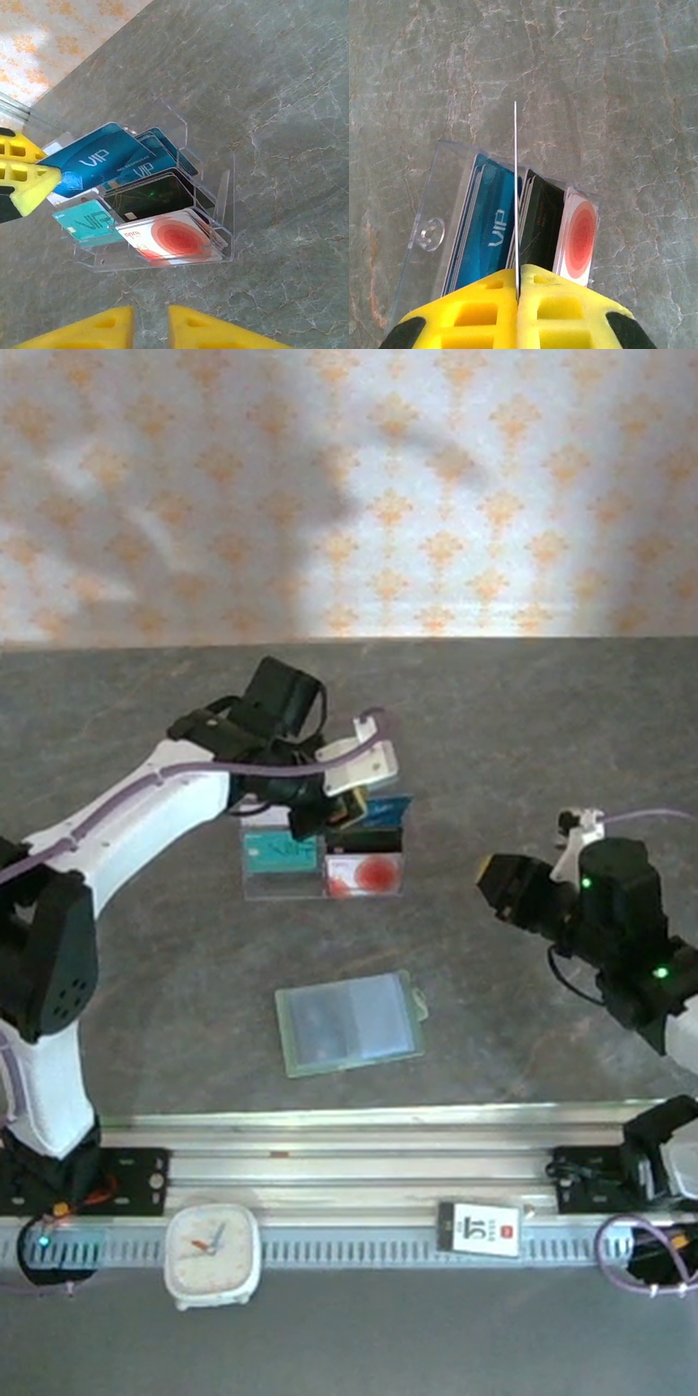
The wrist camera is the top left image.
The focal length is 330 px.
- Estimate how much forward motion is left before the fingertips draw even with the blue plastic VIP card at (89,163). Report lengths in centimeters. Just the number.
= 14.7
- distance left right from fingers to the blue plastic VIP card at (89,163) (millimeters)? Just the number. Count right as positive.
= -43
